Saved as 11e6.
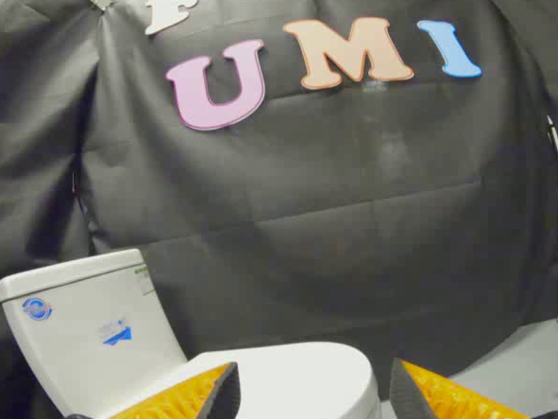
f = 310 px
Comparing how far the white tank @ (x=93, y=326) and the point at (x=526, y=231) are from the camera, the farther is the point at (x=526, y=231).
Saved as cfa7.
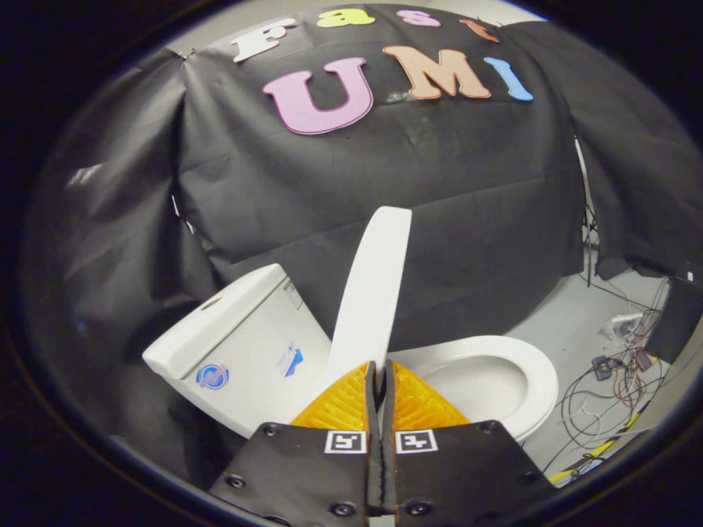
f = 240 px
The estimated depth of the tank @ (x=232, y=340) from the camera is 0.297 m.
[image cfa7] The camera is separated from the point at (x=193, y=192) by 0.593 m.
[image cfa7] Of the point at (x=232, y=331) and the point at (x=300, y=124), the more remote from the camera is the point at (x=300, y=124).
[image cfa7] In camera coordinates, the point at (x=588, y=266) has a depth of 0.823 m.
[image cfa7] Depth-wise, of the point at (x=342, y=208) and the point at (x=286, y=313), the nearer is the point at (x=286, y=313).
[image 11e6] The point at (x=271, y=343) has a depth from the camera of 0.782 m.
